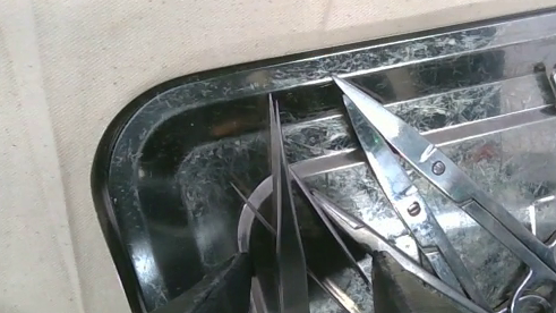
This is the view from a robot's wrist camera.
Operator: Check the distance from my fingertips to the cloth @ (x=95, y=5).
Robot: 0.098 m.
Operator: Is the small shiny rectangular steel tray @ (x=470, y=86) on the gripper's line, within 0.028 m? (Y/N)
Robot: N.
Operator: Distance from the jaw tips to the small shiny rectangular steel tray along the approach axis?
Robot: 0.046 m.
